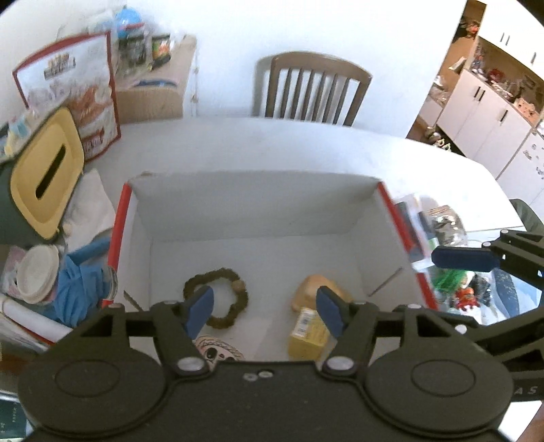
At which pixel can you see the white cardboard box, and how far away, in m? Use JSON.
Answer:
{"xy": [258, 207], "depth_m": 0.282}

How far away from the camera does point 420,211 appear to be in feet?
1.033

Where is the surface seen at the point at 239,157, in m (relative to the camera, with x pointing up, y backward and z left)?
(0.127, -0.403, 0.048)

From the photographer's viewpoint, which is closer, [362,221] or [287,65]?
[362,221]

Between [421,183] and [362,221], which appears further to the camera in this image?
[421,183]

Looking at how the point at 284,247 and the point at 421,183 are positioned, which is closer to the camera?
the point at 284,247

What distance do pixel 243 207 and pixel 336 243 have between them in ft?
0.448

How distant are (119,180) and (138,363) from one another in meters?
0.360

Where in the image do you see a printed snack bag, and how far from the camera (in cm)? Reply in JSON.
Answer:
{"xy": [78, 99], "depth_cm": 25.1}

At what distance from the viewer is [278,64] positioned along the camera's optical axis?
0.802 m

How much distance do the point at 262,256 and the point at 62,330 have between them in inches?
10.09

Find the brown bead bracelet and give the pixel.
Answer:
[218, 298]

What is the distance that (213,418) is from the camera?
0.138ft

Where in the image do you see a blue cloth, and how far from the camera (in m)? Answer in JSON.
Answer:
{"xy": [80, 282], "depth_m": 0.214}

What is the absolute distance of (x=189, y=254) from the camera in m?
0.290

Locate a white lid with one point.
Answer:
(37, 274)

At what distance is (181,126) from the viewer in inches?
16.68

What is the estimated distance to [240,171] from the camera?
23.5 centimetres

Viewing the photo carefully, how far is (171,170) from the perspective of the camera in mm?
364

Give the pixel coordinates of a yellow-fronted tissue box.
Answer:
[46,172]

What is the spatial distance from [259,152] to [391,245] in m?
0.267

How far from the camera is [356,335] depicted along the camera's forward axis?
7.5cm

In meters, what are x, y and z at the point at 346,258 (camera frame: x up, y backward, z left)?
(-0.031, -0.321, -0.102)
